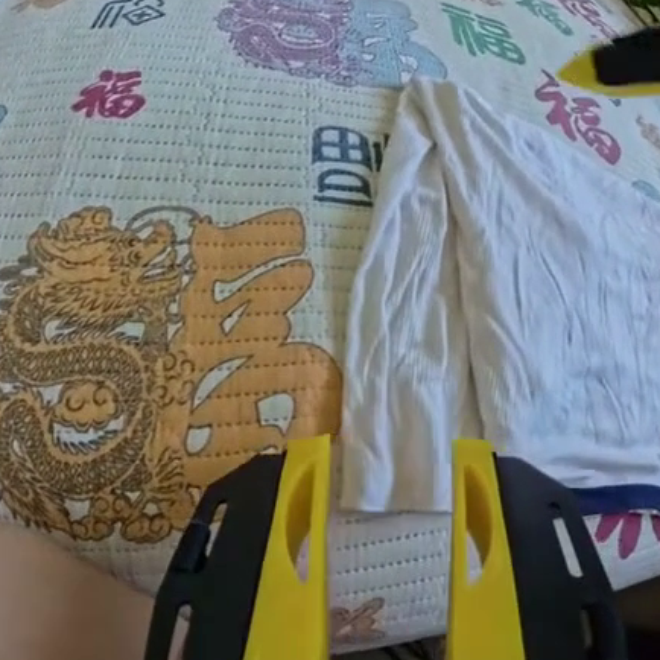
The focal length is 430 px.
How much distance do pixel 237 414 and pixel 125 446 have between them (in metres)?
0.061

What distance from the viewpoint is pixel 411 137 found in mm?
311

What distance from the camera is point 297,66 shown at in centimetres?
32.2

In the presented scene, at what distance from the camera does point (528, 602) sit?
0.196 ft

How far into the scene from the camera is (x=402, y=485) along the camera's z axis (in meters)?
0.220

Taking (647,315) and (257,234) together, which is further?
(647,315)

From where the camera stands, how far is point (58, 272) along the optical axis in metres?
0.220

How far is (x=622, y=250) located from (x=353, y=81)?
0.924ft

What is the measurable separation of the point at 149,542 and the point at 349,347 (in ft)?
0.491

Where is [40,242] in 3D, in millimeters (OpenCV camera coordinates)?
(-169, -58, 222)

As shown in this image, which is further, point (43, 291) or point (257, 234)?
point (257, 234)

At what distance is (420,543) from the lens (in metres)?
0.219

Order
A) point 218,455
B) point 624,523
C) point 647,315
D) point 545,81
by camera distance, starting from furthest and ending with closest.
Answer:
point 545,81
point 647,315
point 624,523
point 218,455

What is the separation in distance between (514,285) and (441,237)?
0.192ft

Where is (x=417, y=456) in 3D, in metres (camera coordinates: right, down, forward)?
(0.048, 0.069, 0.225)

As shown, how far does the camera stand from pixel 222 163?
0.891 feet

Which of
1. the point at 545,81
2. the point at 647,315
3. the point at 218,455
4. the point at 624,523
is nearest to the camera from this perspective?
the point at 218,455

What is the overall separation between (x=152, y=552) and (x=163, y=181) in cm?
21.4

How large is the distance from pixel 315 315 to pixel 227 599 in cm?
18.9

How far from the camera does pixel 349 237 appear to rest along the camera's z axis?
27.3 centimetres

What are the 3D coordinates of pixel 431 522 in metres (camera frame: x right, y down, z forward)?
(0.057, 0.110, 0.223)

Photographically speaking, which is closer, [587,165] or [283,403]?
[283,403]

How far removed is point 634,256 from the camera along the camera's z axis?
34.5 cm
